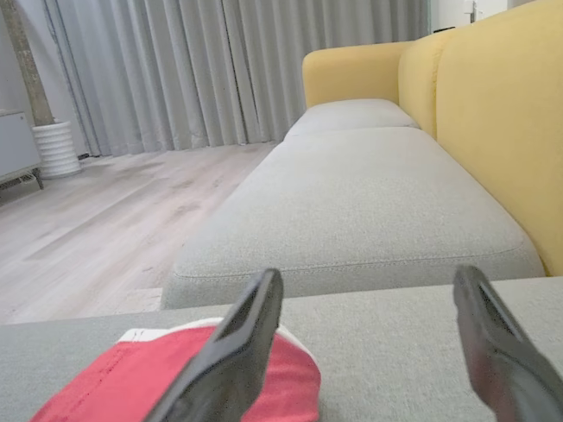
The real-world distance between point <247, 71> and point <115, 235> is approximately 6.9 feet.
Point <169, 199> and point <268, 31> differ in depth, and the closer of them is point <169, 199>.
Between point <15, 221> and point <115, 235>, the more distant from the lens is point <15, 221>.
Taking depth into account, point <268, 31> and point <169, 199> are 5.9 feet apart.
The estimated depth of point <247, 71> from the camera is 11.7 feet.
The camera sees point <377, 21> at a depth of 10.8 feet.
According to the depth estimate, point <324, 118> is 6.6 feet from the camera.
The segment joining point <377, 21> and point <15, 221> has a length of 8.8 feet.
